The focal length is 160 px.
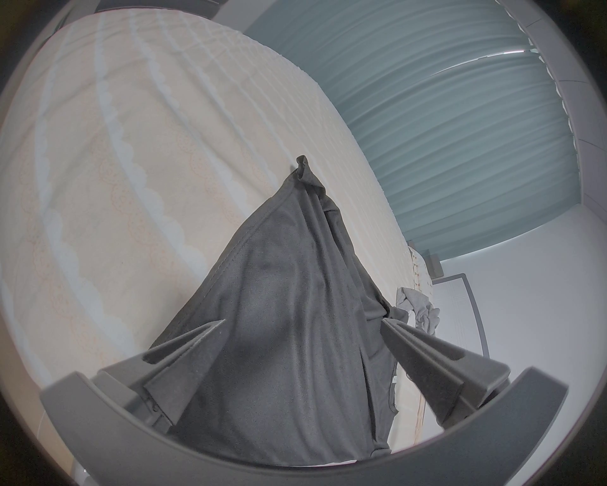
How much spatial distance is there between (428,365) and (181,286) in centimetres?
14.9

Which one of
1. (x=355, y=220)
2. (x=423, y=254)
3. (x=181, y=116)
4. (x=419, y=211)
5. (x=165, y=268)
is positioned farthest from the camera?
(x=423, y=254)

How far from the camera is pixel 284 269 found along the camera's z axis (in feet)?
0.56

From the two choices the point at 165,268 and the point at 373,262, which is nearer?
the point at 165,268

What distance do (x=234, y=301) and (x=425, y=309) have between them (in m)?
0.66

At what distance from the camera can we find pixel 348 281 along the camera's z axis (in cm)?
25.6

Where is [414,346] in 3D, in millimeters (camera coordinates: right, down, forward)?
(49, 46, 56)

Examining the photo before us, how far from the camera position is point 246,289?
0.439 feet

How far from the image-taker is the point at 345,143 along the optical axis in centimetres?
68.1

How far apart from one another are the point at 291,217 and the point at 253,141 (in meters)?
0.12

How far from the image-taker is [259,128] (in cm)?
22.2

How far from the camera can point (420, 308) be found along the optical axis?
0.49 meters

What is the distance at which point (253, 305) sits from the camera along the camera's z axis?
134mm

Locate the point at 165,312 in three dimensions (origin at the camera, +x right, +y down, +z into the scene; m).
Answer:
(-0.093, 0.047, 0.086)

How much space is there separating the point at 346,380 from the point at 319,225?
0.782 feet

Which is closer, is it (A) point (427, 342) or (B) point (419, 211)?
(A) point (427, 342)

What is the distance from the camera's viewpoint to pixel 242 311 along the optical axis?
125 millimetres

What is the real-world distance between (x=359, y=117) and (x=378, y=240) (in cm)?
124.5

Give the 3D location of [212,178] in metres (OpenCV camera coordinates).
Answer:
(-0.088, -0.062, 0.142)

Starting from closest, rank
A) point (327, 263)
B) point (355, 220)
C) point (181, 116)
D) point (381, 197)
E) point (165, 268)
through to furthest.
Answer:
point (165, 268) → point (181, 116) → point (327, 263) → point (355, 220) → point (381, 197)

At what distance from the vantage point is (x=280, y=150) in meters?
0.25

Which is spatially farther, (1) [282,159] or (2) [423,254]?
(2) [423,254]

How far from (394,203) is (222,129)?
1593mm
